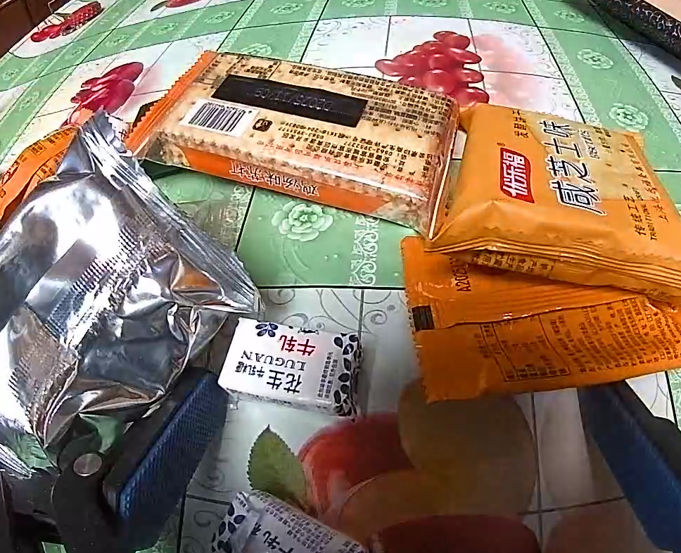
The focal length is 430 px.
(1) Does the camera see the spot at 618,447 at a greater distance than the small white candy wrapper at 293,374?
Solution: No
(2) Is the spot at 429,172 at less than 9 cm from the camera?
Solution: No
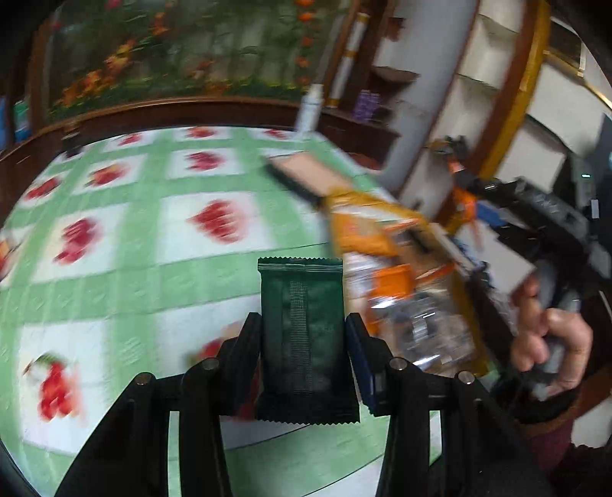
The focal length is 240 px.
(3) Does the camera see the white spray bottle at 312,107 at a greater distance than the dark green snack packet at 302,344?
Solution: Yes
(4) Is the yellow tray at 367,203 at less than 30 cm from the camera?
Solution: No
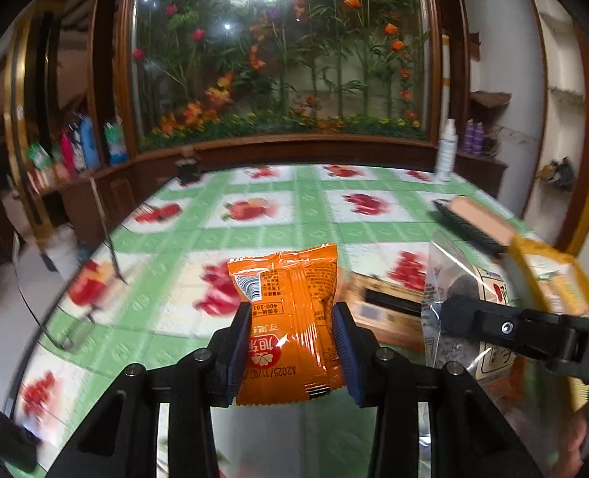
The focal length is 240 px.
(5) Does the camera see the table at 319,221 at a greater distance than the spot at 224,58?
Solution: No
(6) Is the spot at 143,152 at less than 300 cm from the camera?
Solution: Yes
